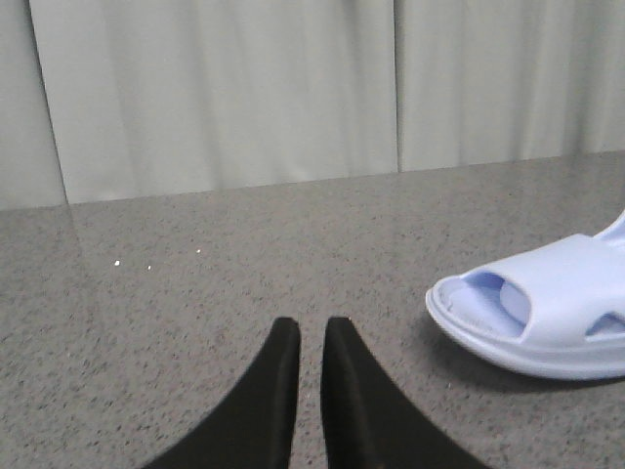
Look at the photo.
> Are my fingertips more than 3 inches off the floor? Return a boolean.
true
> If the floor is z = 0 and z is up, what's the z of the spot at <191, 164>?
Its height is 1.4 inches.
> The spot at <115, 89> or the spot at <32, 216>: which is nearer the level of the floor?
The spot at <32, 216> is lower.
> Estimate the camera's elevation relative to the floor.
It's 7.8 inches up.
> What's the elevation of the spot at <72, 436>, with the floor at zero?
Its height is 0.0 inches.
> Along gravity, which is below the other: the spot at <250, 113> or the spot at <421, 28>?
It's the spot at <250, 113>.
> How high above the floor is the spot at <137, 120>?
Its height is 3.8 inches.
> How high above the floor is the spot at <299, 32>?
Its height is 7.3 inches.
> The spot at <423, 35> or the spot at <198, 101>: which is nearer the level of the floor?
It's the spot at <198, 101>.
